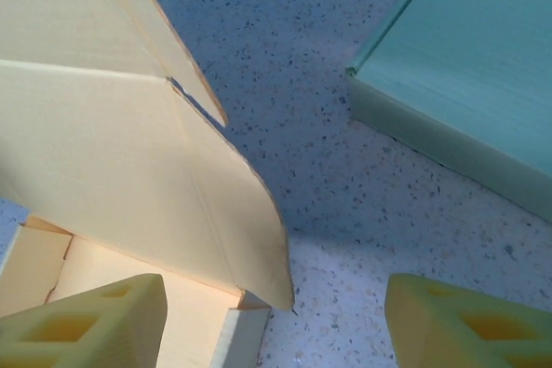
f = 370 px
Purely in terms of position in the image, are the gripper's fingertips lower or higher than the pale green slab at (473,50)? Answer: Lower.
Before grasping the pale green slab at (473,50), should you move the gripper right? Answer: Yes.
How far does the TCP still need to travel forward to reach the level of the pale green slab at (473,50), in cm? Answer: 9.3 centimeters.
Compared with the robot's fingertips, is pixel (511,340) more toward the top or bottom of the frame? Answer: Bottom.
